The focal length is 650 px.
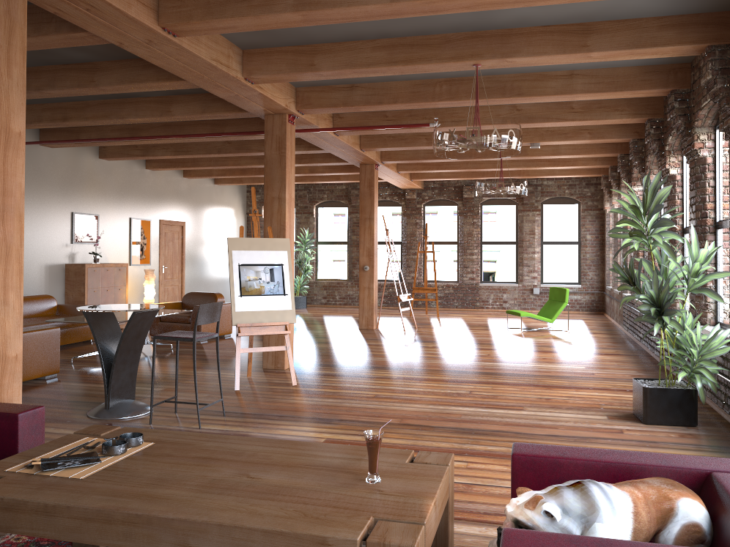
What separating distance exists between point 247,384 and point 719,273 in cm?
461

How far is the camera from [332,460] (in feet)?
8.69

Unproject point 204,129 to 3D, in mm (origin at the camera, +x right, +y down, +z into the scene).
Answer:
(-2394, -2147, 9633)

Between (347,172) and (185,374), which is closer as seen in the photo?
(185,374)

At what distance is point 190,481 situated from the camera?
2.41 meters

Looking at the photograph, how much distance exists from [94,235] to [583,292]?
10965mm

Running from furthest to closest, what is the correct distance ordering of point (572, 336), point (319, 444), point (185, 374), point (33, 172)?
1. point (572, 336)
2. point (33, 172)
3. point (185, 374)
4. point (319, 444)

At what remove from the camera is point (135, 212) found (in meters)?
12.9

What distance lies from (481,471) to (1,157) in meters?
3.42

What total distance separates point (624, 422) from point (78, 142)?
8.17m

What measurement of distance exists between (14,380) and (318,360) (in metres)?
4.99

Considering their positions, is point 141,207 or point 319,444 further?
point 141,207

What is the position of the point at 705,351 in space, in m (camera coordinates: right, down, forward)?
(2.72, 0.62, 5.21)

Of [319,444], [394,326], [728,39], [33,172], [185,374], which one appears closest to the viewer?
[319,444]

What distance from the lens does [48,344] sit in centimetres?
714

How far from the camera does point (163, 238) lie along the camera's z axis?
14.0 m

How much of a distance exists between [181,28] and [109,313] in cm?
259

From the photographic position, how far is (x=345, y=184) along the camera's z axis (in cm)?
1714

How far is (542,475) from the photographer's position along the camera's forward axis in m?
2.57

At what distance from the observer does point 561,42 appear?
5.53 m

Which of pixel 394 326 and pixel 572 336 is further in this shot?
pixel 394 326

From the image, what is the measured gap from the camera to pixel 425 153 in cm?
1175

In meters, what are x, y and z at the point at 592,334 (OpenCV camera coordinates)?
(4.03, 1.07, 11.53)
